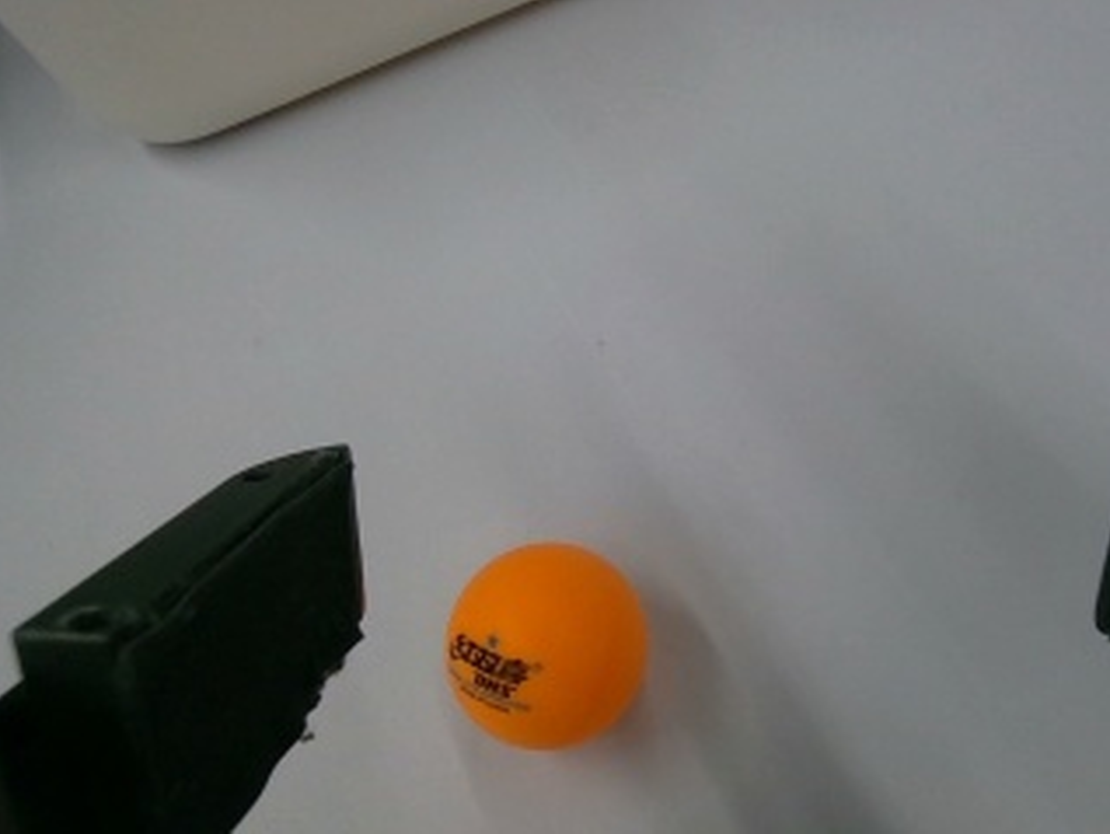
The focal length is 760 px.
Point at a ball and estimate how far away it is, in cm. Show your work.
Pixel: (546, 643)
Edge pixels: (546, 542), (546, 748)
Span in pixels = 748 − 542 = 206 px
Real span ≈ 3.8 cm
Distance = focal length × real span ÷ span in pixels = 760 × 3.8 ÷ 206 = 14.0 cm
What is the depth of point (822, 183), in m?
0.235
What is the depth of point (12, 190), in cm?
27.2
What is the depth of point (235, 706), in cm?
6.6
